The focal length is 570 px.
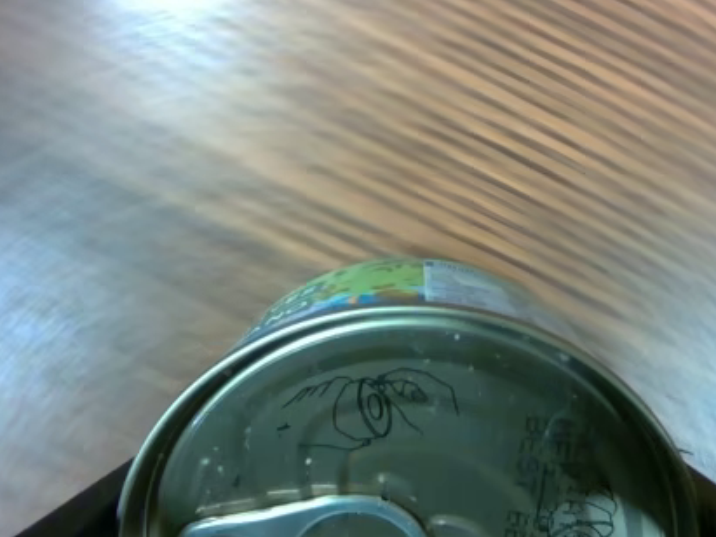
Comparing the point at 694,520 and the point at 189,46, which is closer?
the point at 694,520

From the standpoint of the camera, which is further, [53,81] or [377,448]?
[53,81]

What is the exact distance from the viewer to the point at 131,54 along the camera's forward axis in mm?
94

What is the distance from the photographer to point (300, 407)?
0.226 feet

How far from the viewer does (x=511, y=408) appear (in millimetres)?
67

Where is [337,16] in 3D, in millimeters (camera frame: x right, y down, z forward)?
(-3, -40, 89)

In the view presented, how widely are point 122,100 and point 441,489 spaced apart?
3.06 inches

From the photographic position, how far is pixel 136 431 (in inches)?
4.29

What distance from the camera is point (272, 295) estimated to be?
0.10 m

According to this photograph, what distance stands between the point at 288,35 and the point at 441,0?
25 mm

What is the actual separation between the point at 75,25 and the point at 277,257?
0.160 ft

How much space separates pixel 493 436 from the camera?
6.8 centimetres

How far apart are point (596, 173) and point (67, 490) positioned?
0.11 meters

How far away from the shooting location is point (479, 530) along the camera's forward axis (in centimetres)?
7.0

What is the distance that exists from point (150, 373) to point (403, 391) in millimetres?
58

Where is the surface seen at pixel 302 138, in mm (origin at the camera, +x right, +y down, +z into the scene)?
(-9, -21, 94)

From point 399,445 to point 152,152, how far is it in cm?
6.3

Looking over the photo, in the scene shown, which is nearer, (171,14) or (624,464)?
(624,464)

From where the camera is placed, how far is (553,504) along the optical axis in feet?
0.23

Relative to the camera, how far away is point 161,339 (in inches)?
4.11

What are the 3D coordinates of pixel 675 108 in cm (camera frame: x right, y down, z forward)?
(5.1, -2.6, 8.6)
